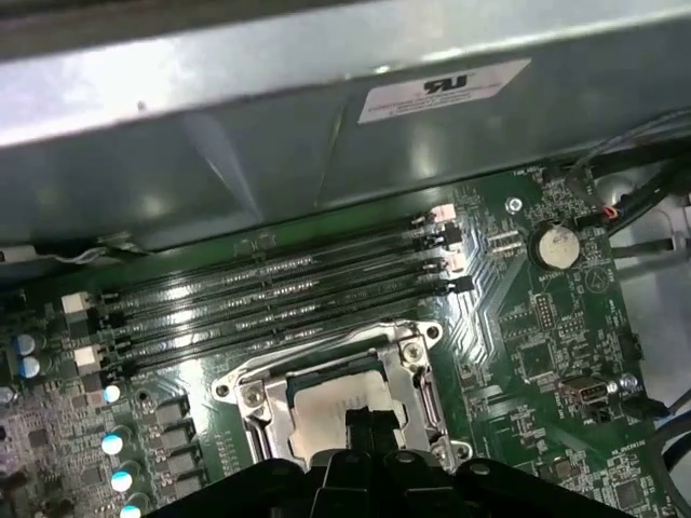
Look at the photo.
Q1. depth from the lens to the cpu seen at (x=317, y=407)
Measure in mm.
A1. about 179 mm

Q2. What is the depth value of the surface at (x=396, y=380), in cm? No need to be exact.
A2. about 18 cm

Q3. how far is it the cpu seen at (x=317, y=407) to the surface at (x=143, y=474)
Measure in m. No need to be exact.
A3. about 0.08 m

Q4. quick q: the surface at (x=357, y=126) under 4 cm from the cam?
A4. no

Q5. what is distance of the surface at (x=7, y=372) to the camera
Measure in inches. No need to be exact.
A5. about 7 in

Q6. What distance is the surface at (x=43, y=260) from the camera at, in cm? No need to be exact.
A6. about 15 cm

